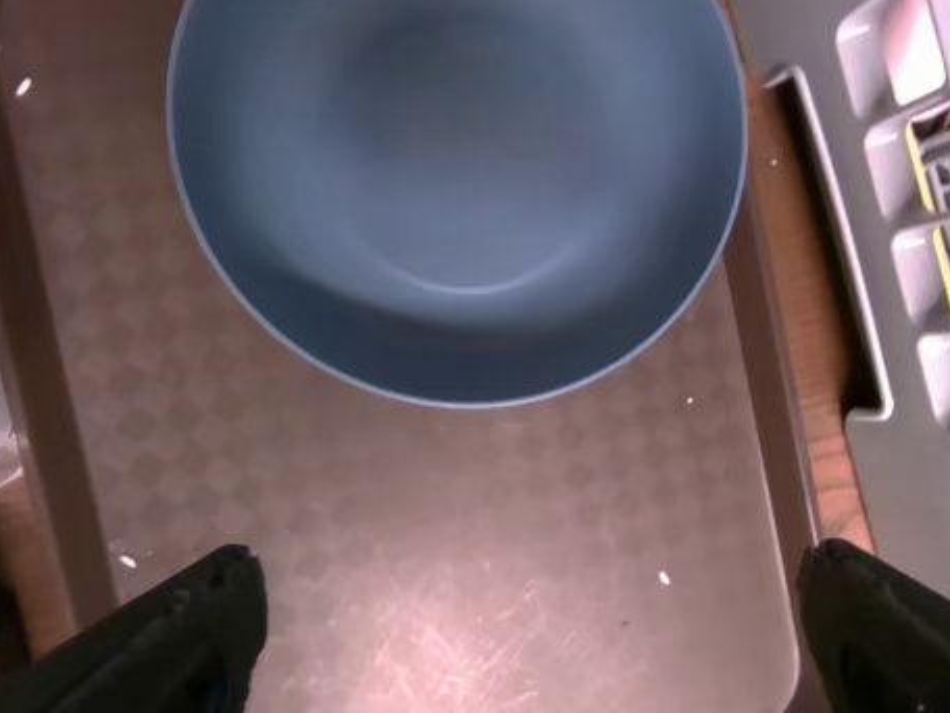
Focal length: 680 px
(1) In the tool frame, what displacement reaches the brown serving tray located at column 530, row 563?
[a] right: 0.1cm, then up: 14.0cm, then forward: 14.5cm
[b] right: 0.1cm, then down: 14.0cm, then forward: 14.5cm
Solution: b
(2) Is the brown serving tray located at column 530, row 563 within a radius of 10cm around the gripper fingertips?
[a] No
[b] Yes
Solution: a
